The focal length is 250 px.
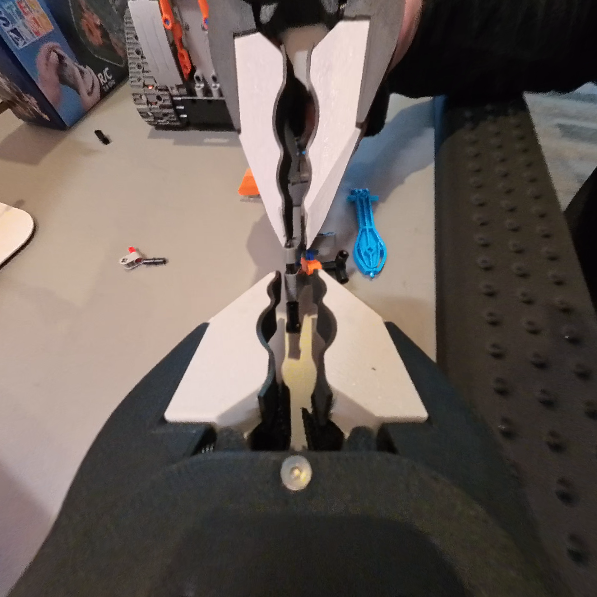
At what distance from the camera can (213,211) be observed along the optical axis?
0.754ft

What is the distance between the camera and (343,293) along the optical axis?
111mm

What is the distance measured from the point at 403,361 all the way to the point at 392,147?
27.9cm

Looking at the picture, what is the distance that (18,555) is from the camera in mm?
124

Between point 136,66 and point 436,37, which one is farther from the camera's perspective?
point 136,66

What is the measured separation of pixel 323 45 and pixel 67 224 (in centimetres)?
24.5

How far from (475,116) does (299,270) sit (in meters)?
0.288

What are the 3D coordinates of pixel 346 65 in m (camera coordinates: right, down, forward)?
(0.022, -0.107, 0.115)

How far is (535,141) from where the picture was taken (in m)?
0.250

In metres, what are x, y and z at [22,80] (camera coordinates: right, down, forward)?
(-0.263, -0.208, 0.239)

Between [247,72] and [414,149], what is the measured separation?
219 mm

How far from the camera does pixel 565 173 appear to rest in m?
1.394

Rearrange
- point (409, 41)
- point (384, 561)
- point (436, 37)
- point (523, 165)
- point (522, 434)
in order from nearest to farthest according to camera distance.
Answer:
point (384, 561) → point (522, 434) → point (409, 41) → point (436, 37) → point (523, 165)

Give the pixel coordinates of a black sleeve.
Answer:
(484,45)

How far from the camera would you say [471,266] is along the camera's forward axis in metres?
0.182

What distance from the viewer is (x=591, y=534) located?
115 mm

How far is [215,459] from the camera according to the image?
51 mm

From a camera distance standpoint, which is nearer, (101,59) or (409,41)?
(409,41)
